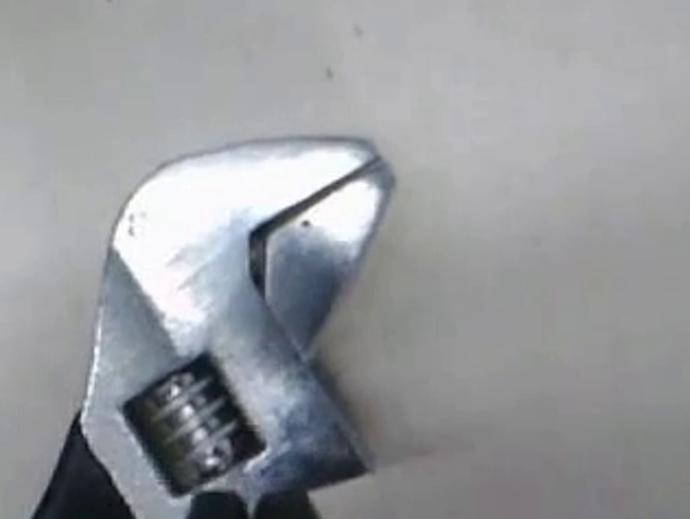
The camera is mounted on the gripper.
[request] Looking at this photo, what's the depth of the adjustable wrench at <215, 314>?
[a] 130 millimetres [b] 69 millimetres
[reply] [a]
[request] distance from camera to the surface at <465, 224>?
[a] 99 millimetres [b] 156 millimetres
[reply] [b]
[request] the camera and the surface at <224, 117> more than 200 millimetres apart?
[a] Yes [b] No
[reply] [b]
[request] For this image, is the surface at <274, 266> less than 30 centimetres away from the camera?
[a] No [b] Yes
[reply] [b]
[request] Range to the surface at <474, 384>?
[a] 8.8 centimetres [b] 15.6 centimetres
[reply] [b]
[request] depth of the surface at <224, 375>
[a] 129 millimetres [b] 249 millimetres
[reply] [a]
